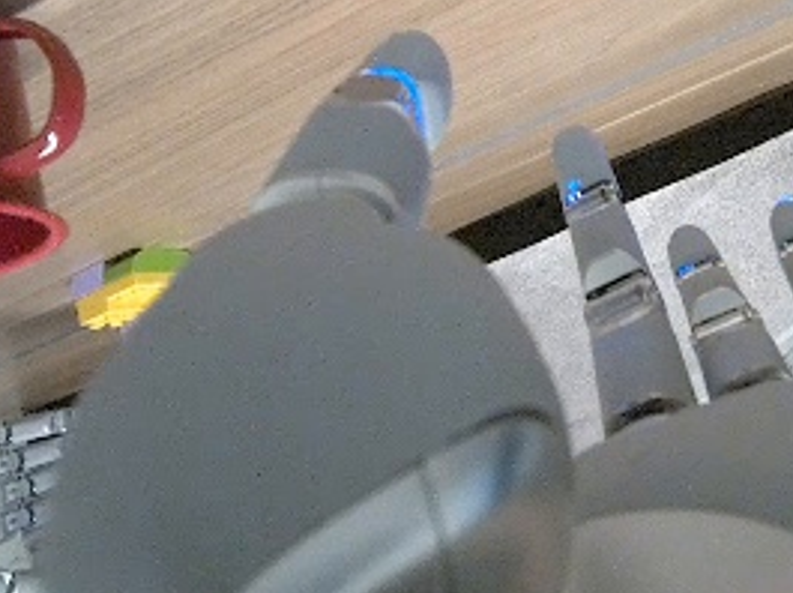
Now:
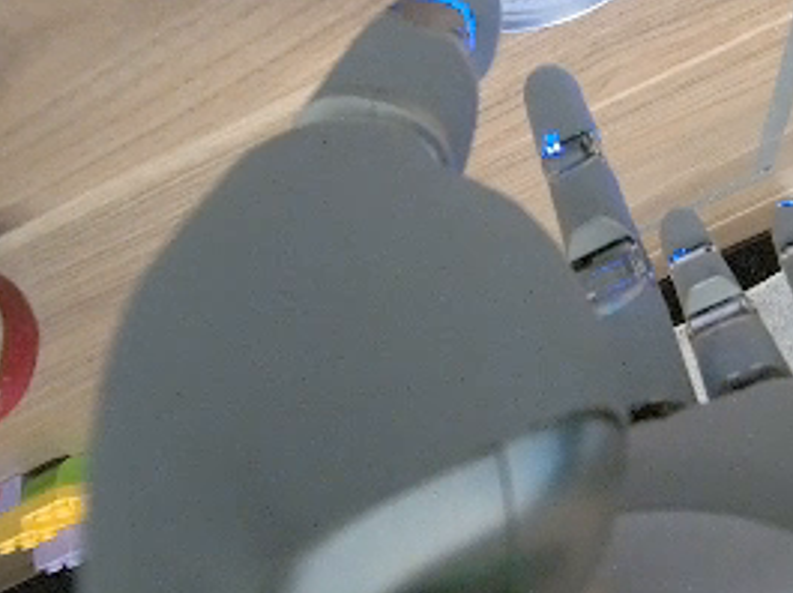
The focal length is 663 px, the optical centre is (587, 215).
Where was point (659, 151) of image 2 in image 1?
out of view
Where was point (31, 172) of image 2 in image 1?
out of view
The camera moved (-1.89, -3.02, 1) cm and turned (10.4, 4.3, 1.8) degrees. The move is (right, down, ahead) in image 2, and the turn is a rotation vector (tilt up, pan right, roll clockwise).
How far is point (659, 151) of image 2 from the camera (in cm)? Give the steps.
Same point in image 1: out of view, so can't triangulate
Depth by eye ≈ 41.7 cm
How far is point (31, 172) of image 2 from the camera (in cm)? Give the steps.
Same point in image 1: out of view, so can't triangulate
Depth by eye ≈ 21.4 cm
